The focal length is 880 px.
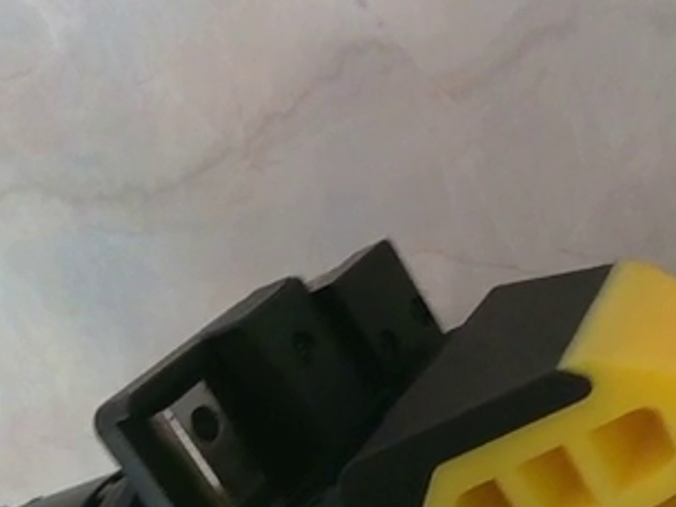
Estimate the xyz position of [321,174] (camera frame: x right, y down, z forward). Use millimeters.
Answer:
(-4, -24, 274)

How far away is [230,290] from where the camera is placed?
31.4cm

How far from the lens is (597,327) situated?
4.78 inches

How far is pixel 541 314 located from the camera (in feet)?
0.455

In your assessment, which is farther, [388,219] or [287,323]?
[388,219]

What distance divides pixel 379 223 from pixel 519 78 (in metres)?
0.064

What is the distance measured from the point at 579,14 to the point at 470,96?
38 mm

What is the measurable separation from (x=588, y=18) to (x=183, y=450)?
135 mm

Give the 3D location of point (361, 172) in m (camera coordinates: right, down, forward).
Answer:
(0.008, -0.024, 0.263)

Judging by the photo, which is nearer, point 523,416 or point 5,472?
point 523,416

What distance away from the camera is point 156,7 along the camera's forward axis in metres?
0.313

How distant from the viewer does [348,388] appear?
161mm

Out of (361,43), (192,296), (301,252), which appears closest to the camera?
(361,43)

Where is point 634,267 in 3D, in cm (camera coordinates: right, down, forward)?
(4.8, 0.2, 13.6)

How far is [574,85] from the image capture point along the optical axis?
0.687 ft

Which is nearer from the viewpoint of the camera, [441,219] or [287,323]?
[287,323]

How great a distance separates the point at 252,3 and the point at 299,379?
163 millimetres

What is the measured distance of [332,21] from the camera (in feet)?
0.851

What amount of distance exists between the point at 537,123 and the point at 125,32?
172mm

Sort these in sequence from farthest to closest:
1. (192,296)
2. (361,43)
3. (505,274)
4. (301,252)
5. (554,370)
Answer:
(192,296)
(301,252)
(361,43)
(505,274)
(554,370)

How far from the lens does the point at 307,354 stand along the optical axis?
158 millimetres

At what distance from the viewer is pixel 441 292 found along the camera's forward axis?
25.0 centimetres
